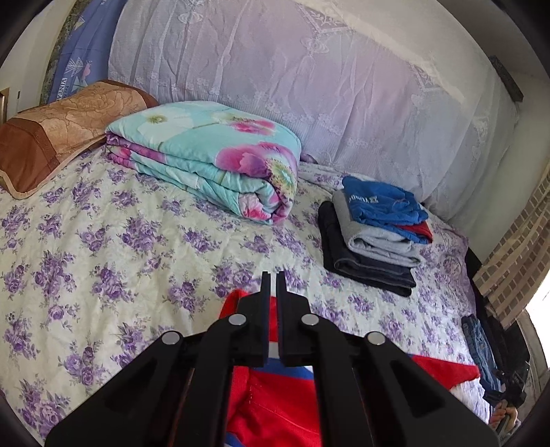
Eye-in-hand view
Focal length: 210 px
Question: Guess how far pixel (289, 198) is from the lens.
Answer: It's roughly 38.5cm from the lens.

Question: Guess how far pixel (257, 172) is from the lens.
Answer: It's roughly 36.6cm from the lens.

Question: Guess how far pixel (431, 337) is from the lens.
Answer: It's roughly 36.1cm from the lens.

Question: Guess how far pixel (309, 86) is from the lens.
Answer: It's roughly 59.1cm from the lens.

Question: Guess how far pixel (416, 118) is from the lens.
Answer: It's roughly 58.7cm from the lens.

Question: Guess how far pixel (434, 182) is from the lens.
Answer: It's roughly 67.7cm from the lens.

